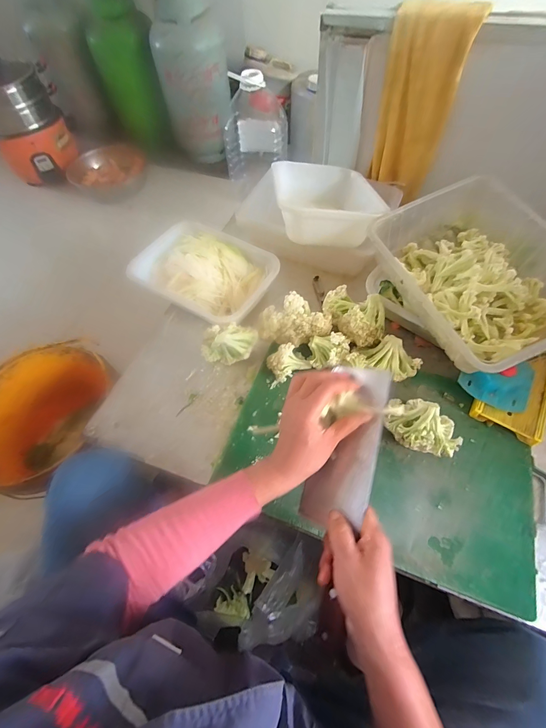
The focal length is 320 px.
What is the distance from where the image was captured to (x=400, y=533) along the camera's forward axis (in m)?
0.451

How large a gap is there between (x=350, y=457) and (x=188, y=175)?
1747 millimetres

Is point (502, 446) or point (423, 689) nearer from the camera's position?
point (423, 689)

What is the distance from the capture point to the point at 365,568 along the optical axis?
1.065 feet

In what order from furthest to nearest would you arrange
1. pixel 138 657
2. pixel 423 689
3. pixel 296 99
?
pixel 296 99, pixel 423 689, pixel 138 657

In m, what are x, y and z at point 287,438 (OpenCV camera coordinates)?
(0.018, 0.093, 0.398)

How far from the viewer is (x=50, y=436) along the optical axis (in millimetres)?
824

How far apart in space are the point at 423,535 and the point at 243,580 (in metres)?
0.488

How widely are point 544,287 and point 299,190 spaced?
53.4 centimetres

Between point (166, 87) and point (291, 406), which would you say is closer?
point (291, 406)

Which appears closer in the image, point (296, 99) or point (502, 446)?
point (502, 446)

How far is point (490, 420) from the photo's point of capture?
1.712 feet

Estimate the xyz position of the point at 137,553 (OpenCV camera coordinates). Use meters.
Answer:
(-0.143, 0.199, 0.335)

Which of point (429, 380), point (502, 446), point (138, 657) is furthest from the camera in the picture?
point (429, 380)

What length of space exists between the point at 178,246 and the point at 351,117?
45.9 centimetres

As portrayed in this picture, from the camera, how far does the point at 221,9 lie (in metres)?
1.262

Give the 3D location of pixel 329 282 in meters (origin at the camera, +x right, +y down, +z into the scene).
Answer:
(0.125, -0.180, 0.707)

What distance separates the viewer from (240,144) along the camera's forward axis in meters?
1.451

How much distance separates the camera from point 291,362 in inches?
22.05

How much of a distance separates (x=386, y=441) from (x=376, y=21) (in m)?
0.725

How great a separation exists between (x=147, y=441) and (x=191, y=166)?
1613 millimetres

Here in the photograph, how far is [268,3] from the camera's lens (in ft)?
4.536

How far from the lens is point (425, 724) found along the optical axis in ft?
0.892
